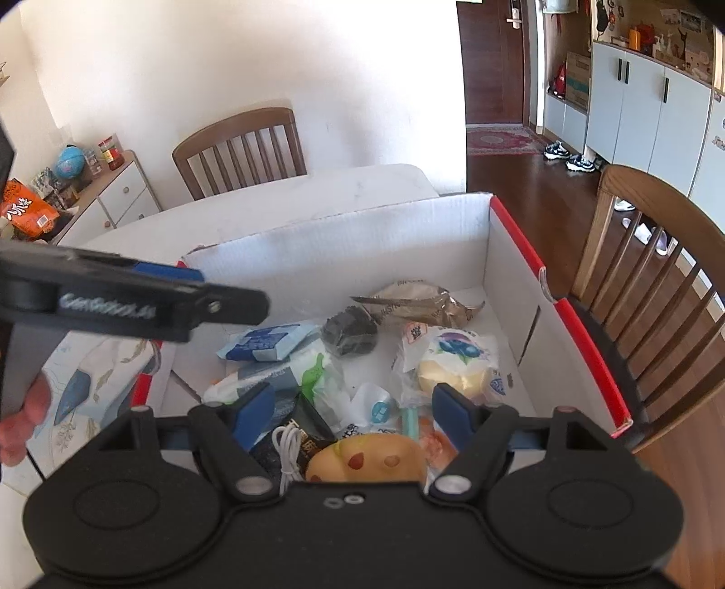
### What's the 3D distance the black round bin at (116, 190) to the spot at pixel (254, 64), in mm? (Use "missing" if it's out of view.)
missing

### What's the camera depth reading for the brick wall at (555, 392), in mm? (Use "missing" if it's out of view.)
missing

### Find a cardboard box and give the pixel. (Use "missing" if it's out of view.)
(345, 236)

